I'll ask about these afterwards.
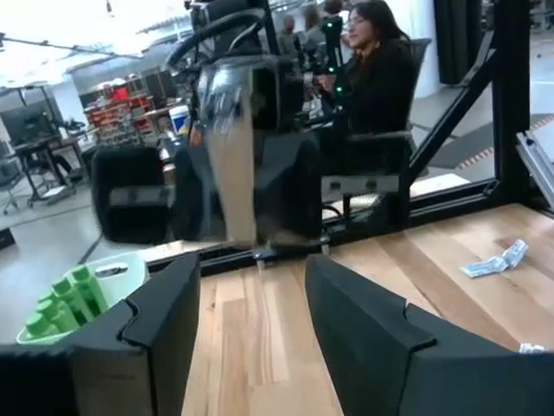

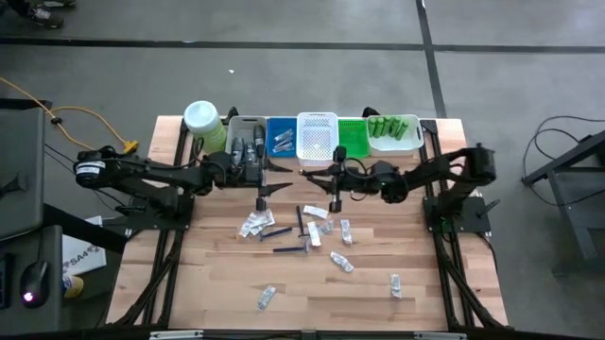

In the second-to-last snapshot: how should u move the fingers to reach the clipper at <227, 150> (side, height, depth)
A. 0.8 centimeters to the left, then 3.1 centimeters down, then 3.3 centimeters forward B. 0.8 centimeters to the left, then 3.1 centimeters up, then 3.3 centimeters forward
B
